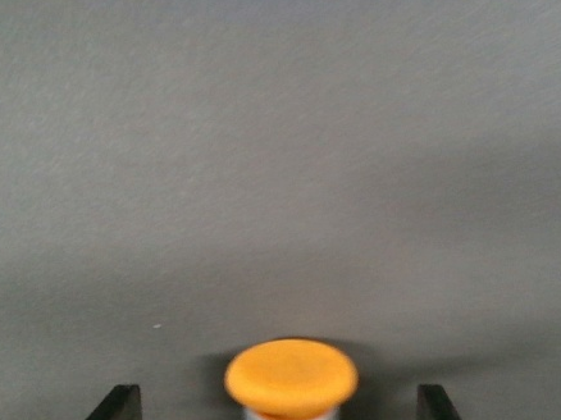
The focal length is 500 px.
distance from camera to the yellow-orange cap, in inches? Reply in plain English. Answer None if you can't see it. Depth: 5.6 in.
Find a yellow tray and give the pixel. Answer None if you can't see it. None
